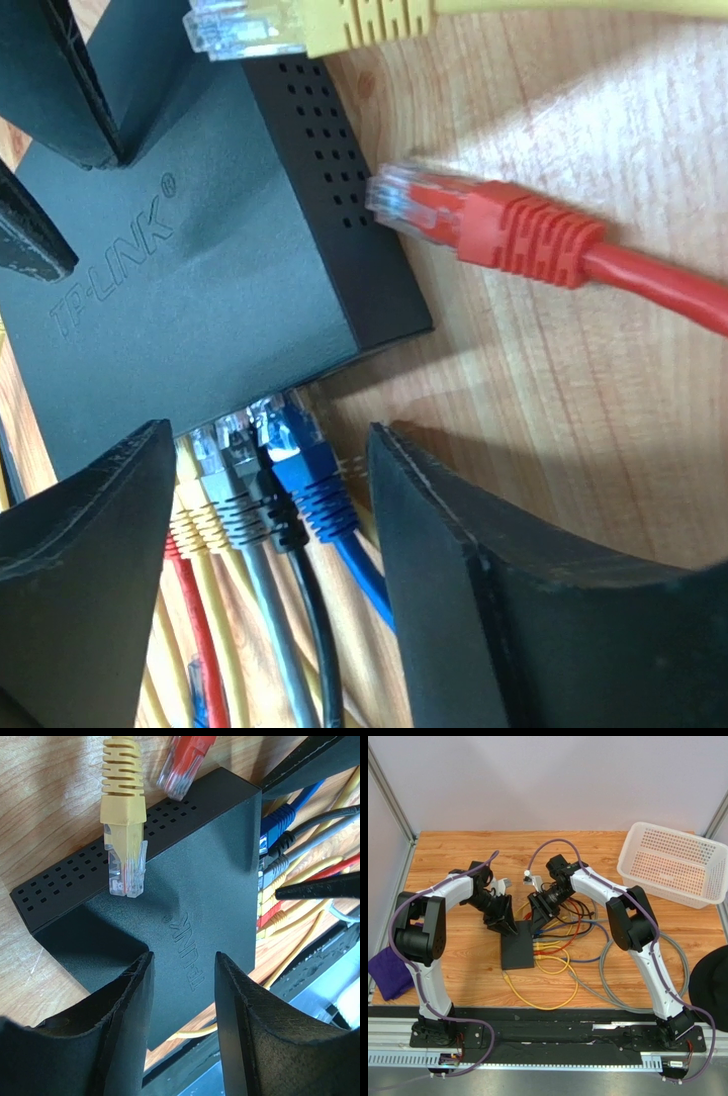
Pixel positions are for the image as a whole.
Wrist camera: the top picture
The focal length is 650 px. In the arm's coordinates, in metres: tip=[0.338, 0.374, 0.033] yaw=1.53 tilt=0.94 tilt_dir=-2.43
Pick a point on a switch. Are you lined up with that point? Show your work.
Switch: pixel (204, 288)
Spot straight below the gripper: (287, 433)
Error right in the picture ≈ -0.017 m
Error up in the picture ≈ 0.033 m
Picture right, in the arm's axes = (cos(yaw), sin(yaw)) = (cos(1.53), sin(1.53)) = (0.041, 0.999)
Picture up, in the arm's axes = (-sin(yaw), cos(yaw)) = (-0.999, 0.041)
Move = error right × picture right + error up × picture up = -0.017 × (0.041, 0.999) + 0.033 × (-0.999, 0.041) = (-0.034, -0.016) m
Target = tip + move = (0.338, 0.374) + (-0.034, -0.016) = (0.304, 0.358) m
Distance to move = √((-0.034)² + (-0.016)²) = 0.038 m
Lined up (within 0.02 m)? 0.038 ≥ 0.02, so no
